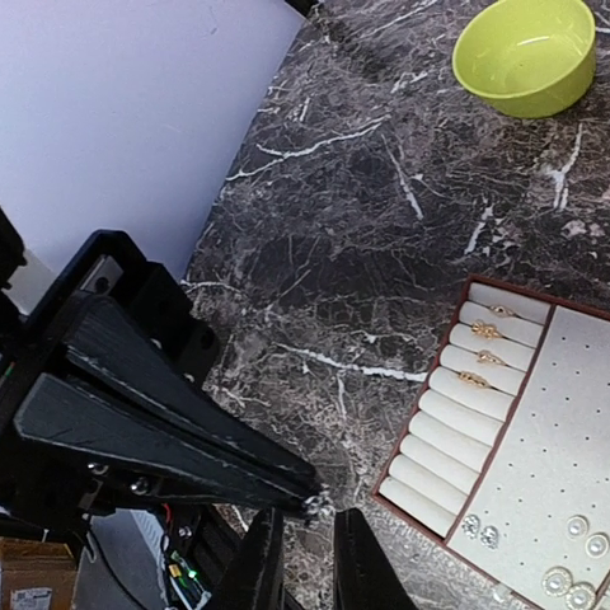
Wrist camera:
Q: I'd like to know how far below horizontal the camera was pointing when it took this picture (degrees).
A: 40°
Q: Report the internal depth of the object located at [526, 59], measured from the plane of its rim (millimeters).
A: 40 mm
